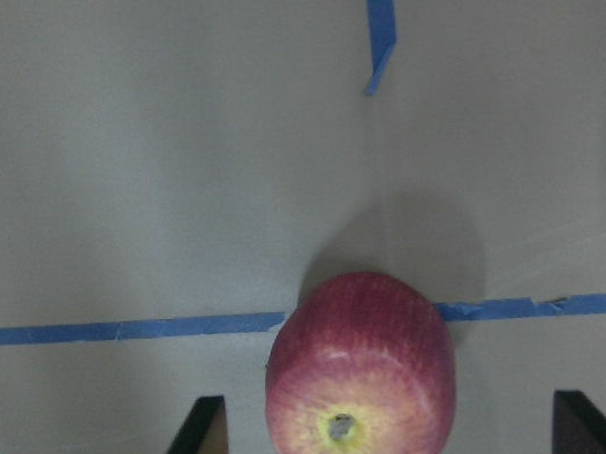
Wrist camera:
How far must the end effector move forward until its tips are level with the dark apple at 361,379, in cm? About 2.1 cm.
